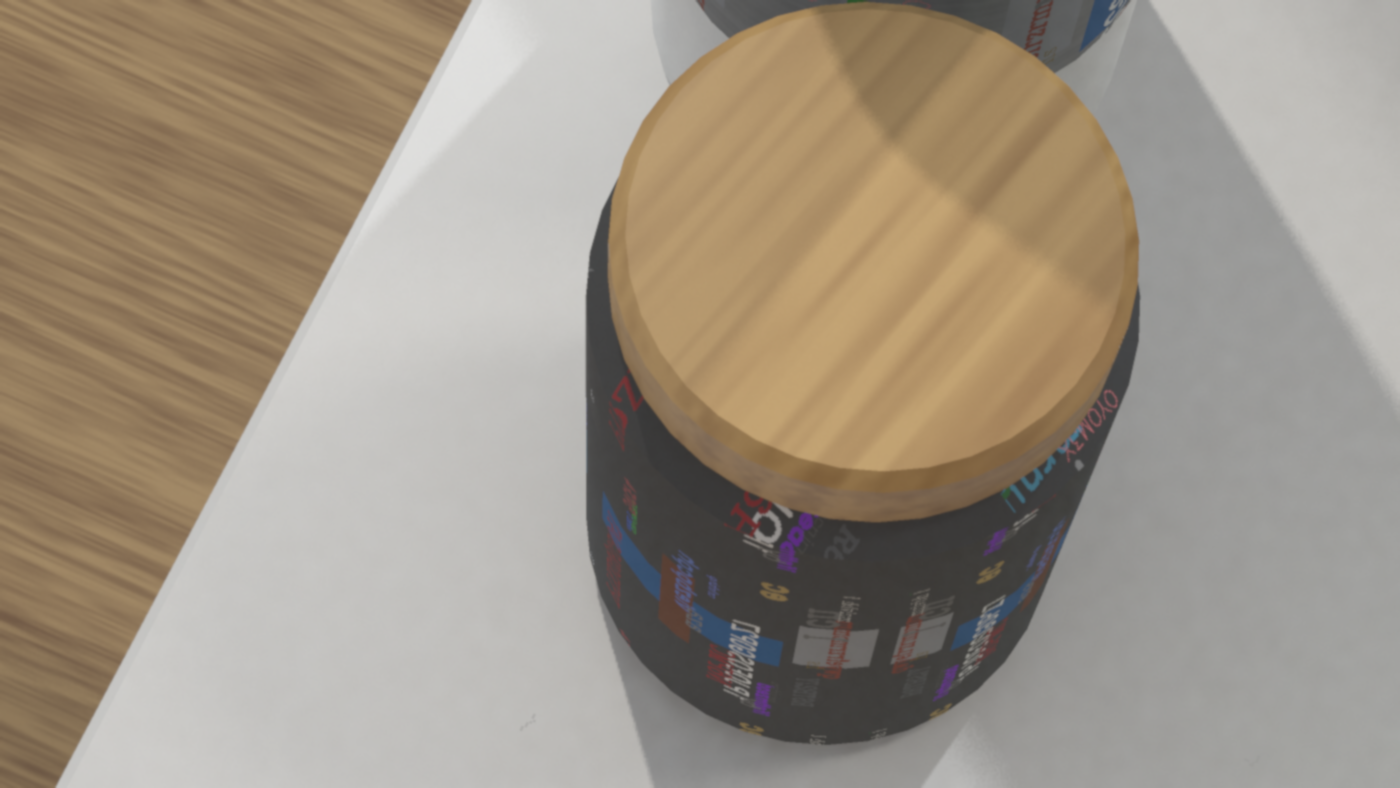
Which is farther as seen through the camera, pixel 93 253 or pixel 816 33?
pixel 93 253

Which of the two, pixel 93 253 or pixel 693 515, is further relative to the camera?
pixel 93 253

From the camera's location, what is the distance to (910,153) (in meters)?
0.424

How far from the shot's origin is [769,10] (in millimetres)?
493

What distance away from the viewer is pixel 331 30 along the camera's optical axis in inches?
52.78

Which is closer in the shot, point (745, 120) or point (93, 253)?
point (745, 120)

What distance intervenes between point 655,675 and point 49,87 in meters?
0.866

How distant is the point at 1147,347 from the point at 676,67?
8.5cm

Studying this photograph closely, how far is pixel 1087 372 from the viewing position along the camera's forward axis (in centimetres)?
41.5

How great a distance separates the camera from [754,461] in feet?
1.351

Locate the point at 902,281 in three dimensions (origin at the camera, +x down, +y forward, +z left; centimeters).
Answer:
(-1.4, 41.8, -2.4)

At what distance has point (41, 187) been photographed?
131.4 centimetres

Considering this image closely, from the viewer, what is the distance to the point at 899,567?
1.411 feet

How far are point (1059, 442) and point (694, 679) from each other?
9.4cm

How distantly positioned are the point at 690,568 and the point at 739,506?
0.094 feet

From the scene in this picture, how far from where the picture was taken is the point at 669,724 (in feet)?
1.694

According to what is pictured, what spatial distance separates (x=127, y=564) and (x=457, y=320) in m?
0.749

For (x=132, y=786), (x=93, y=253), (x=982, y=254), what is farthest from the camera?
(x=93, y=253)

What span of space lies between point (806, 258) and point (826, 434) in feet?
0.074

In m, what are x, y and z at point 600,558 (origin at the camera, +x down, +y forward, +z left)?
(0.024, 0.501, 0.014)

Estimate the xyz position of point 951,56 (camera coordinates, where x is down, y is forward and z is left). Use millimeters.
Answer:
(-42, 429, -31)

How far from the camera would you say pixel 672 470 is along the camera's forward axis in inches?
16.89

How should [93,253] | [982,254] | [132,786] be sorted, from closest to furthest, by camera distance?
[982,254]
[132,786]
[93,253]
